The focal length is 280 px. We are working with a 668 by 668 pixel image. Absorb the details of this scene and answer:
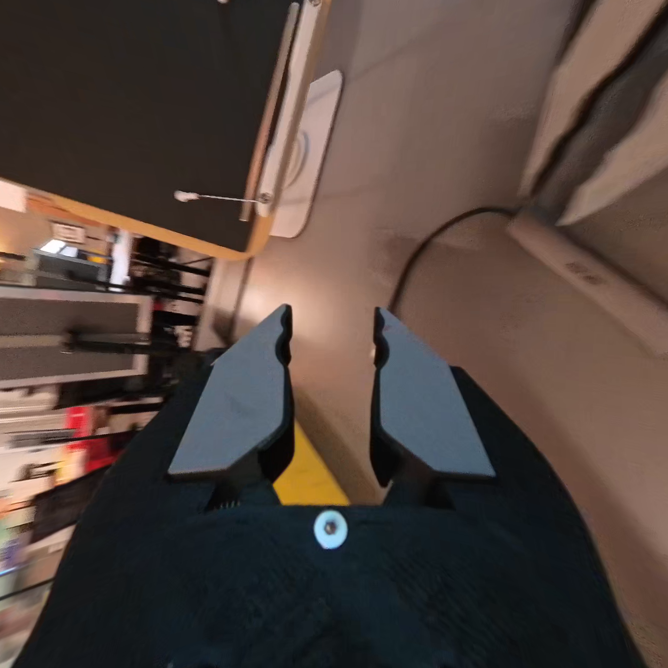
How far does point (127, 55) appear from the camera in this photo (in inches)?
10.76

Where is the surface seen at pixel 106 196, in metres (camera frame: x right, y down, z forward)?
(-0.240, -0.144, 0.295)

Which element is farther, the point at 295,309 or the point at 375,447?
the point at 295,309

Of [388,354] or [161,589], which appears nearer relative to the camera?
[161,589]

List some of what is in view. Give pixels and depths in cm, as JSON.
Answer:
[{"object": "white stand", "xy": [310, 151], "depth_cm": 40.5}, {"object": "dark monitor", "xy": [127, 108], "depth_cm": 28.2}]

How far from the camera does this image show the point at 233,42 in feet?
0.926

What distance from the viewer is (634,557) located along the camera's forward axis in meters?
0.154

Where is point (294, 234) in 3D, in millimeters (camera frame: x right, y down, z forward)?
(-59, -148, 417)

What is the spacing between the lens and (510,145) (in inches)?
8.61

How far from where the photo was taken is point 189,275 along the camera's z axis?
315.8 cm

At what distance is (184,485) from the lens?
0.199 ft

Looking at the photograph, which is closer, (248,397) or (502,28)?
(248,397)

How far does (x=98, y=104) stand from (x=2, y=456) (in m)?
7.553

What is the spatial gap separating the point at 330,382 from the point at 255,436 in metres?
0.269

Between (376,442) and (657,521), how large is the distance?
19.2cm

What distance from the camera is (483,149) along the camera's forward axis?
0.234 m

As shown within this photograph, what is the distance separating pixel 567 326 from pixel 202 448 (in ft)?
0.725

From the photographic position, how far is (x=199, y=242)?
320mm
